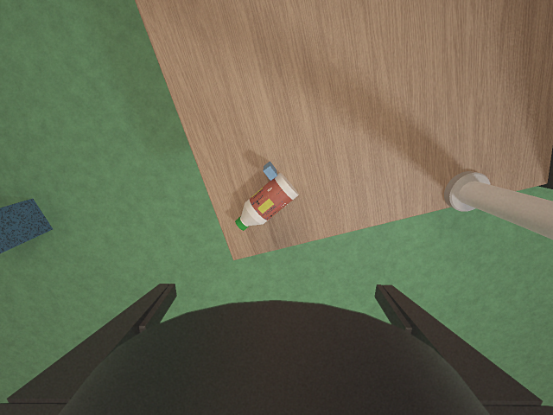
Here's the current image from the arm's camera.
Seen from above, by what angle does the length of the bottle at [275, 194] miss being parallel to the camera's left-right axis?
41°.

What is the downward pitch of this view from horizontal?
71°.

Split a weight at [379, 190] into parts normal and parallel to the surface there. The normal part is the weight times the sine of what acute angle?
90°.

